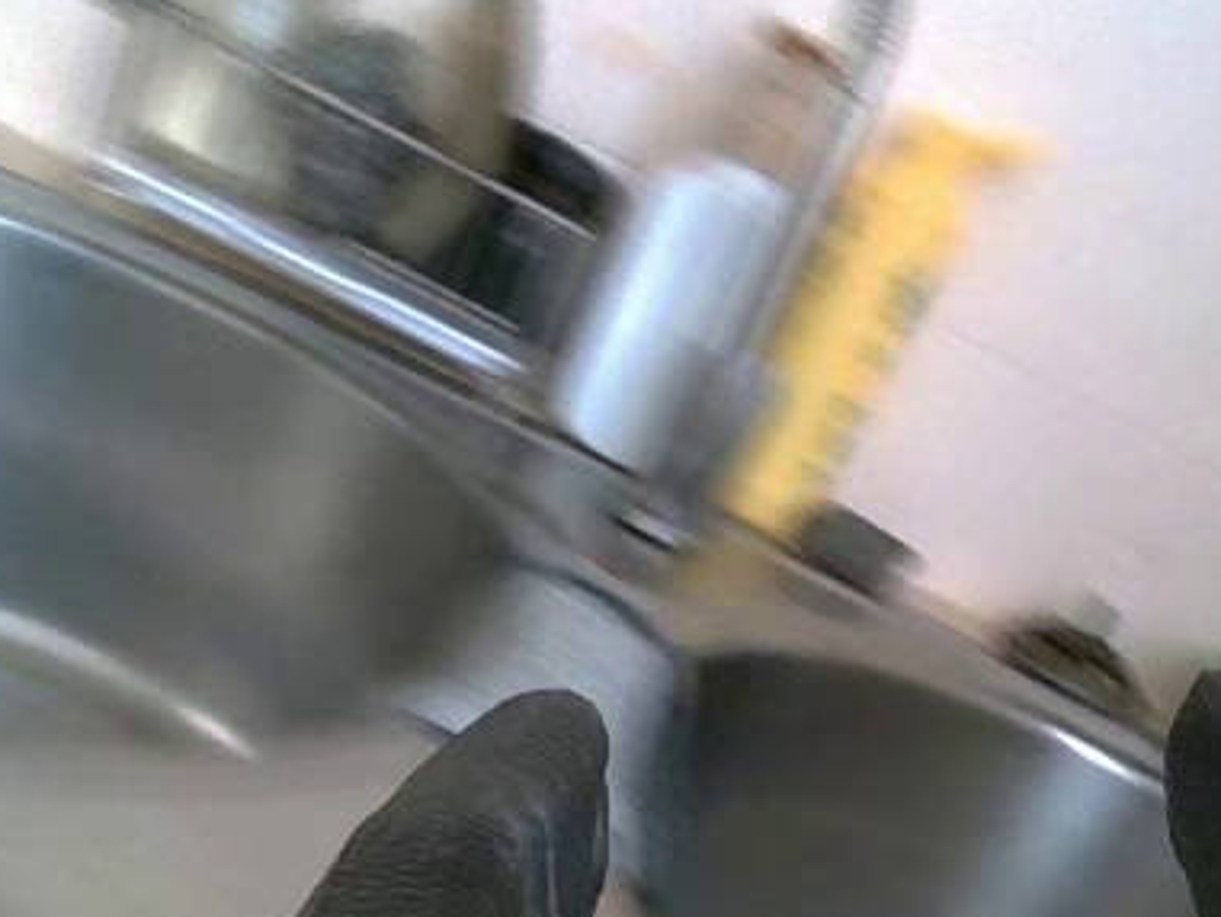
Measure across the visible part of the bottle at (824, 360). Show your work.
Physical size ≈ 18.4 cm
Edge pixels: (734, 510), (965, 128)
Size in the image = √((965 - 734)² + (510 - 128)²) = 446 px
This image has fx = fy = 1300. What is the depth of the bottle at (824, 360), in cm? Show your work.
Distance = focal length · physical size / size in the image = 1300 · 18.4 / 446 = 53.6 cm
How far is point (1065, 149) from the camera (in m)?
0.56
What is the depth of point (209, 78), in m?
0.52
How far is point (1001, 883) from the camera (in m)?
0.54
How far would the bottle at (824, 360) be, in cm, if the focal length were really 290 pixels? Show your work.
Distance = focal length · physical size / size in the image = 290 · 18.4 / 446 = 12.0 cm
